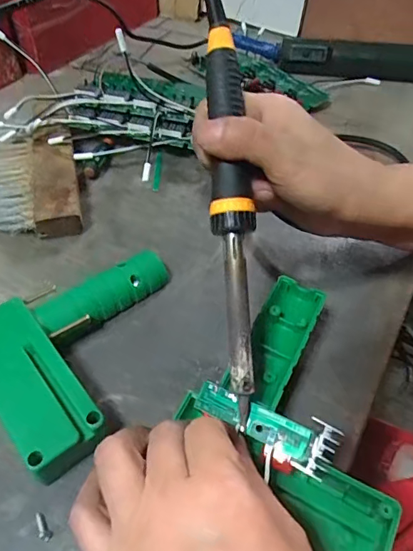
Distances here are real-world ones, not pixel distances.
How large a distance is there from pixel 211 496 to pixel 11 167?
0.35m

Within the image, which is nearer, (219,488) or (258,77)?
(219,488)

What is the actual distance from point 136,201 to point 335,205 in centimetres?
21.0

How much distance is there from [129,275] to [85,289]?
0.03 m

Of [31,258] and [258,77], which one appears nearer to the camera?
[31,258]

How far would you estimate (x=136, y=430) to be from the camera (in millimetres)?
220

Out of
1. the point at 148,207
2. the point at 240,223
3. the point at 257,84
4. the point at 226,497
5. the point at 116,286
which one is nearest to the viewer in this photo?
the point at 226,497

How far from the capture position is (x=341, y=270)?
0.37 metres

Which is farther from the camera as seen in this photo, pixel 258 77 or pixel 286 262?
pixel 258 77

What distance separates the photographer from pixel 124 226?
0.39 metres

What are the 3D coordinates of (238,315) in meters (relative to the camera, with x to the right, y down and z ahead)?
(0.017, 0.021, 0.245)

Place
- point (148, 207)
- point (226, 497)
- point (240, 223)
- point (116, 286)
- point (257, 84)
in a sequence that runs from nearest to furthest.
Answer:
1. point (226, 497)
2. point (240, 223)
3. point (116, 286)
4. point (148, 207)
5. point (257, 84)

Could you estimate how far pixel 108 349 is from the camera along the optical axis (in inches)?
12.32

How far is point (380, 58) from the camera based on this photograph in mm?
548

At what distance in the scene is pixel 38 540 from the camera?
24.0 cm

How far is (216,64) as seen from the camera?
0.821 feet

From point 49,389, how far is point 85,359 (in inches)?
1.77

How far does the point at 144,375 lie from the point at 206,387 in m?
0.06

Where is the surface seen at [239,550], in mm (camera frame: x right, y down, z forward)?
(11, 93, 161)

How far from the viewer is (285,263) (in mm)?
371

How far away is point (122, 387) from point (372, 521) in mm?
158

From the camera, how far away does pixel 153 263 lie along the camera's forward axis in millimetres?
345

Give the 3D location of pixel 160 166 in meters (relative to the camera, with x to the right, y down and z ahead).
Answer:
(-0.045, -0.108, 0.446)
